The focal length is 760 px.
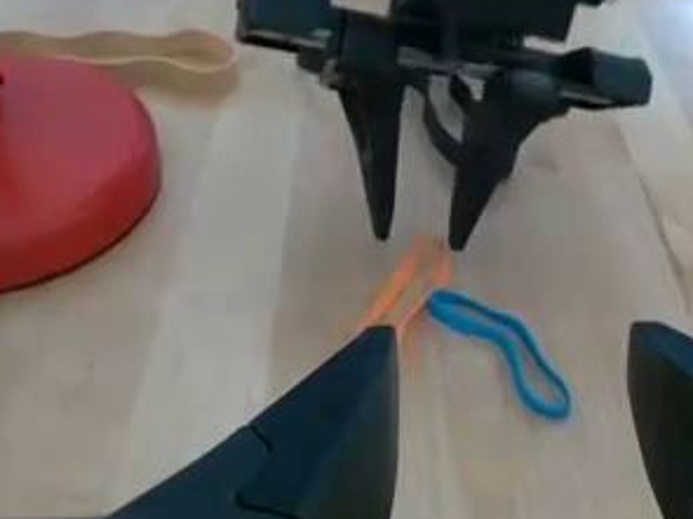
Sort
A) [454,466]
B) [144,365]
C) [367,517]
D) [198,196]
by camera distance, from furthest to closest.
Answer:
1. [198,196]
2. [144,365]
3. [454,466]
4. [367,517]

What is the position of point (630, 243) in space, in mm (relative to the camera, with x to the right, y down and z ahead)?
(144, -8, 371)

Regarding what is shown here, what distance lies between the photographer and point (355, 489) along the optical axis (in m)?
0.077

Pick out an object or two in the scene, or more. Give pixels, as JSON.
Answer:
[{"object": "tan band", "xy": [128, 55]}]

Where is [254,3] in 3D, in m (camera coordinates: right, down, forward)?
(-0.034, -0.097, 0.289)

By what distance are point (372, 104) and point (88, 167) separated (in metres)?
0.133

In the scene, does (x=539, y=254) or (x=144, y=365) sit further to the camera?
(x=539, y=254)

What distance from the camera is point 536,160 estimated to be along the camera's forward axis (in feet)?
1.356

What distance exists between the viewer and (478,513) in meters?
0.272

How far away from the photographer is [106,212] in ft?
1.128

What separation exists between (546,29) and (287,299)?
157 mm

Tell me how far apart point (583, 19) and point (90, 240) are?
38.2 cm

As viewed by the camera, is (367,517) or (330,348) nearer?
(367,517)

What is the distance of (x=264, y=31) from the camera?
290mm

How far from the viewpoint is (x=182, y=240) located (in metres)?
0.359

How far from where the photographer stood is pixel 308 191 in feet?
1.268

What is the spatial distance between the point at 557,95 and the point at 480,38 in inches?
1.67

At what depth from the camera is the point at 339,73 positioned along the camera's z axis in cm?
30.3
